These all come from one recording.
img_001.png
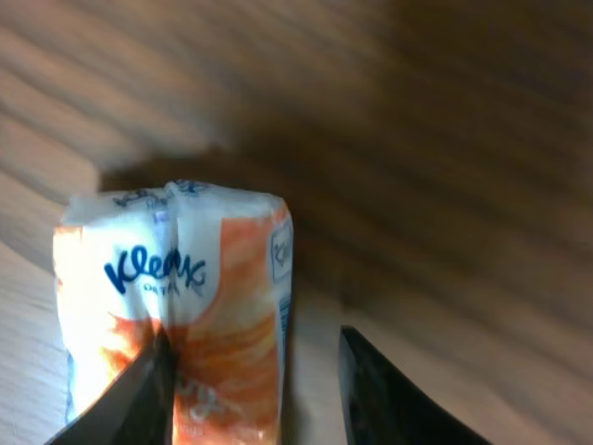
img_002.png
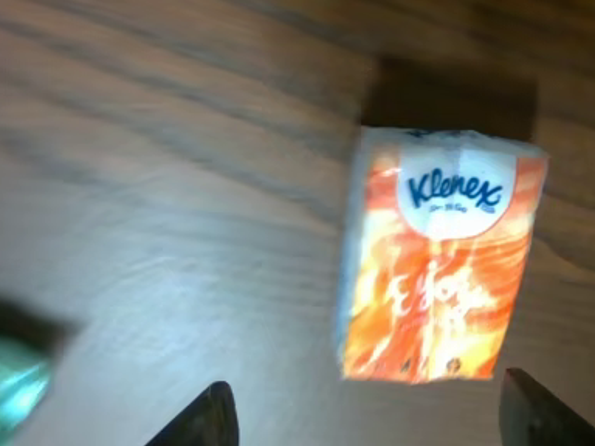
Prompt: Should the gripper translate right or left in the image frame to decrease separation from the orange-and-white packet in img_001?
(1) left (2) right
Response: 1

